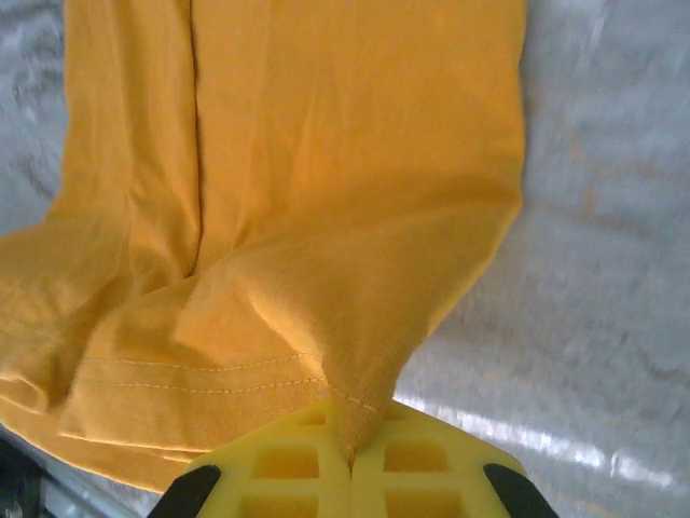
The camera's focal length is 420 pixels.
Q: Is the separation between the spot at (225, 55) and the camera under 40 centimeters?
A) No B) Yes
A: B
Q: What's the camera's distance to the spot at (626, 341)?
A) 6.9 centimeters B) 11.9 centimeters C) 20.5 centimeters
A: B
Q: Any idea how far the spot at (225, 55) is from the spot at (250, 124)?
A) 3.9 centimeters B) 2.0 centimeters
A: A
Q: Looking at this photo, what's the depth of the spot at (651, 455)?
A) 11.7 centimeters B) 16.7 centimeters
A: A
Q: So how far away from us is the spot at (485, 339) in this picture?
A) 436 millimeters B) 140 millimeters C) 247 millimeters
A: B
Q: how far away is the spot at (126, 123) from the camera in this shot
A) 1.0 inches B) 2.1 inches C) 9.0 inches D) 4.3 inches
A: C
